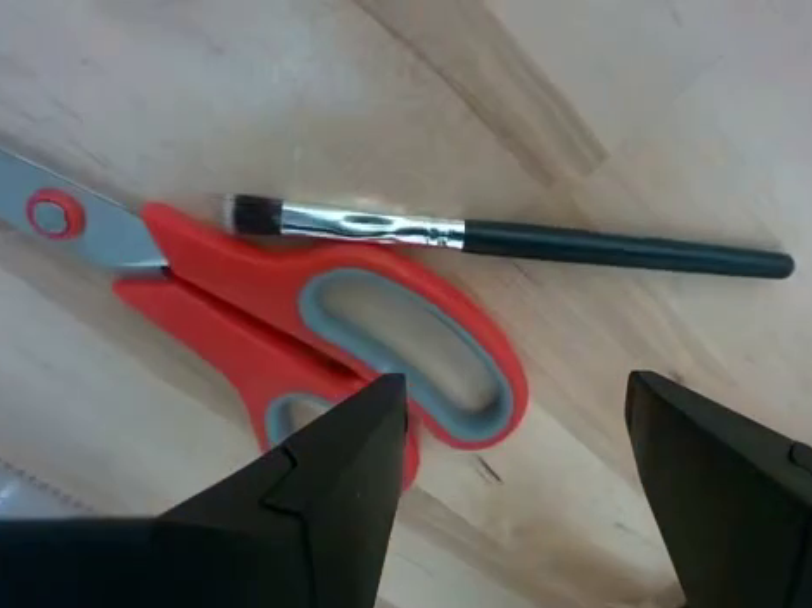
### Which way, right or left, should the view swing so the shot moves off the thin paintbrush and onto the red scissors?
Left

### Were the red scissors swapped with the thin paintbrush, would the red scissors move toward the left side of the frame?
No

